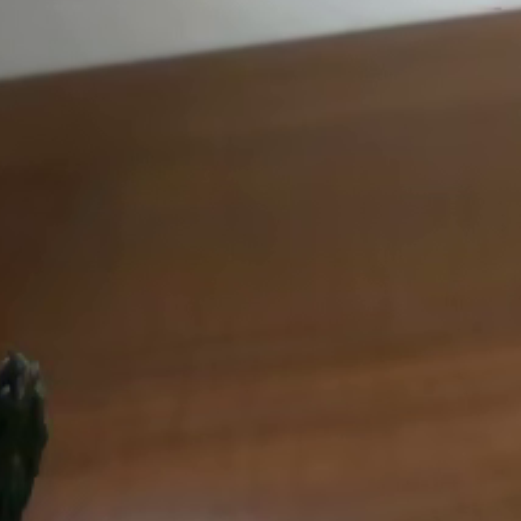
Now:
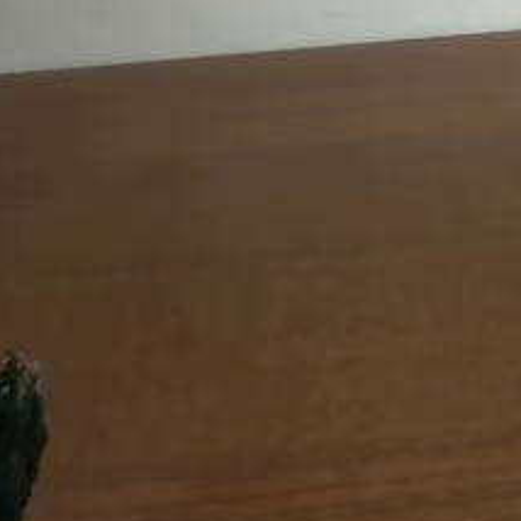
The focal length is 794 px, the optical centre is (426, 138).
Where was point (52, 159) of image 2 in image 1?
[146, 141]
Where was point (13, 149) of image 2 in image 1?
[115, 135]
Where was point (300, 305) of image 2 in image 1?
[336, 237]
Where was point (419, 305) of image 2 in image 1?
[409, 232]
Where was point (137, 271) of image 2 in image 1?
[230, 220]
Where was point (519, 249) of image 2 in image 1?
[468, 192]
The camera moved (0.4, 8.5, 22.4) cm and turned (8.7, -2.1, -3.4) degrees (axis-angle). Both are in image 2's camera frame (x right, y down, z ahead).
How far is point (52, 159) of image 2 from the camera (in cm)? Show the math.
Same point in image 1: (146, 141)
Lens distortion: small
Without the rotation = (146, 141) rotated by (-8.7, 2.1, 3.4) degrees = (172, 246)
Shift in x = 172 - 52 = 120 px
Pixels from centre = 172 - 426 = -254 px
Depth = (focal length * move right - pixels from centre * move ahead) / shift = (794 * 0.4 - (-254) * 22.4) / 120 = (317.6 - (-5689.6)) / 120 = 6007.2 / 120 = 50.1 cm
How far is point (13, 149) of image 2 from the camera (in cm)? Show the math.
Same point in image 1: (115, 135)
Lens distortion: small
Without the rotation = (115, 135) rotated by (-8.7, 2.1, 3.4) degrees = (143, 238)
Shift in x = 143 - 13 = 130 px
Pixels from centre = 143 - 426 = -283 px
Depth = (focal length * move right - pixels from centre * move ahead) / shift = (794 * 0.4 - (-283) * 22.4) / 130 = (317.6 - (-6339.2)) / 130 = 6656.8 / 130 = 51.2 cm
